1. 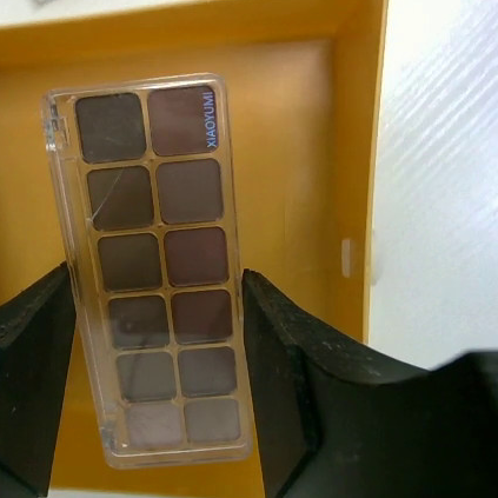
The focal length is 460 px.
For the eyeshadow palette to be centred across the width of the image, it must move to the right.
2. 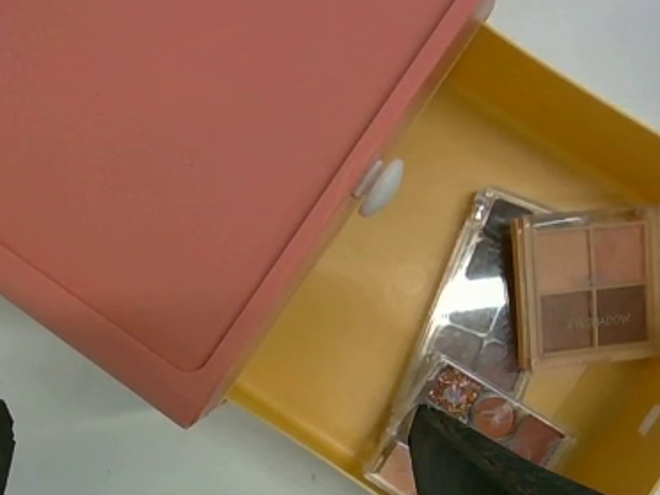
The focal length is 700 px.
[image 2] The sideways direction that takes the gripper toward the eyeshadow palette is right.
